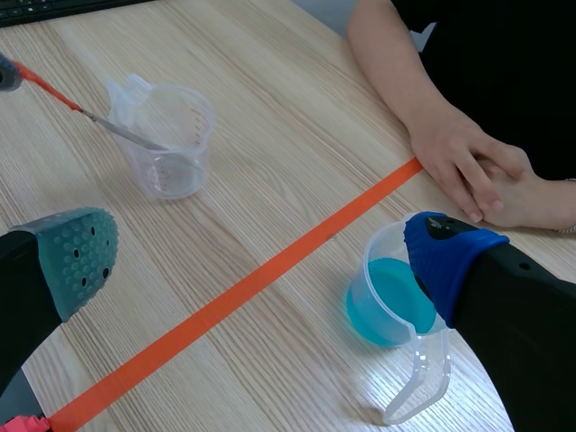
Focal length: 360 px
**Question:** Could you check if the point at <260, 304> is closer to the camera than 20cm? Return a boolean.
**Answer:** False

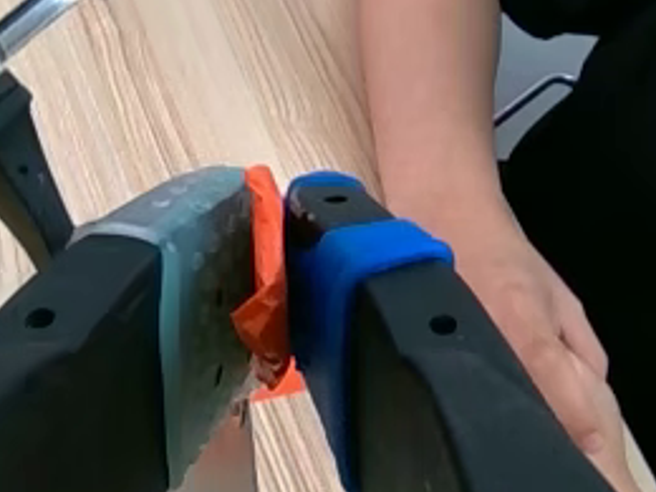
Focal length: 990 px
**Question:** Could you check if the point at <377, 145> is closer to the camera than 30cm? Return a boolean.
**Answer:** False

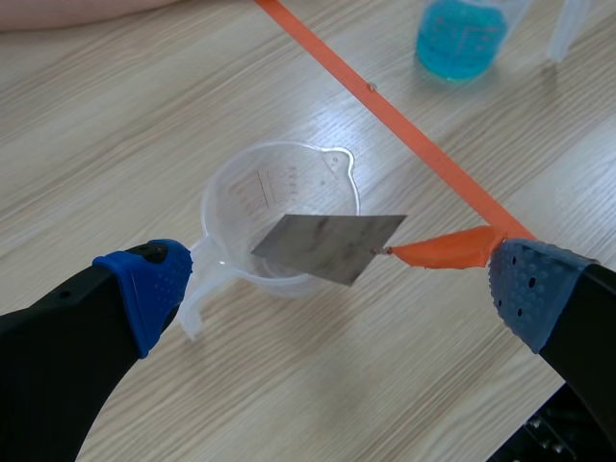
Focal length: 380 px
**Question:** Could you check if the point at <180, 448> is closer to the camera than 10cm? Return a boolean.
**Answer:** False

